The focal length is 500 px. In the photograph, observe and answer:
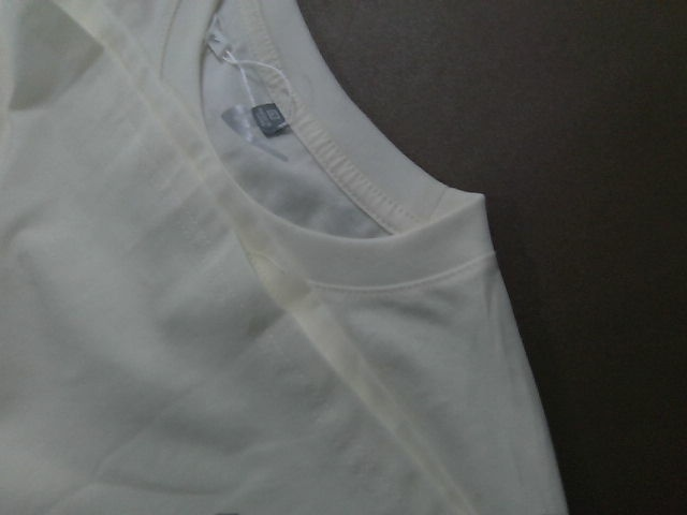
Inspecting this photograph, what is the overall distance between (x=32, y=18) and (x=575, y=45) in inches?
10.22

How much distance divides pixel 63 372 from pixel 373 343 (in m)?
0.14

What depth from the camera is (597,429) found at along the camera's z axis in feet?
0.57

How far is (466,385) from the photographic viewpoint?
18.4 centimetres

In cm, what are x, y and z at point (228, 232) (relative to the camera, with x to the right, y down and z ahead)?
(-5.0, -1.0, 21.4)

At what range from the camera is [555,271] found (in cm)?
18.6

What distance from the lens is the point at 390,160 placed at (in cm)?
20.7

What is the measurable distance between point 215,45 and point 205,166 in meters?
0.06

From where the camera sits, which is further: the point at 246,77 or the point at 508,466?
the point at 246,77

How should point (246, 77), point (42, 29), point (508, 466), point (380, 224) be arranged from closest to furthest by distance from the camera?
point (508, 466) < point (380, 224) < point (246, 77) < point (42, 29)

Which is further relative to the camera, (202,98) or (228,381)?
(202,98)

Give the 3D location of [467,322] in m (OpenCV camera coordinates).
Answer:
(0.047, 0.025, 0.188)

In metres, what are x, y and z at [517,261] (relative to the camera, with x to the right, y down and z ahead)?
(0.066, 0.002, 0.190)

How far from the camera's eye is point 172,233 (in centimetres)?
21.9

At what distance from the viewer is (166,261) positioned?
218 mm

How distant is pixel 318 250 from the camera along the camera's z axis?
0.672 ft

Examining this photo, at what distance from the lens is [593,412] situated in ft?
0.58

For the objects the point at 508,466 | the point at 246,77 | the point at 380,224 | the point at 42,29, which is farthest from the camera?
the point at 42,29

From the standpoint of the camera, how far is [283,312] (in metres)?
0.20

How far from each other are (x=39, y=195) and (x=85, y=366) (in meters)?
0.09

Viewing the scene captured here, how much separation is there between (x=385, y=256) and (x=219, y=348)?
0.08m

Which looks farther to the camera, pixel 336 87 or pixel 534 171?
pixel 336 87

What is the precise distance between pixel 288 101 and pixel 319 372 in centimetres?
11.7
